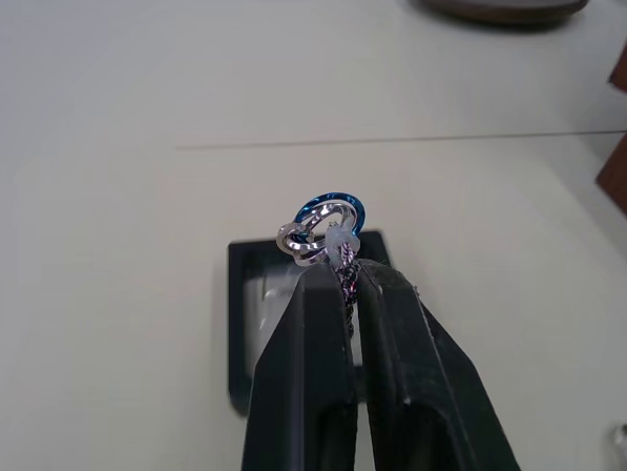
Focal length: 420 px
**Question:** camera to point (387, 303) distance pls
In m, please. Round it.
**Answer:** 0.07 m

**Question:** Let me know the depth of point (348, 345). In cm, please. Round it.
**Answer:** 7 cm

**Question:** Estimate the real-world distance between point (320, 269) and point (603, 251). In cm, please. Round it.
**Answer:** 19 cm

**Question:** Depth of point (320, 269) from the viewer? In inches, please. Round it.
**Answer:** 3 in

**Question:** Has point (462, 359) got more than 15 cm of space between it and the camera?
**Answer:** no

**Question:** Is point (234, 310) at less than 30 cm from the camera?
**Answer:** yes

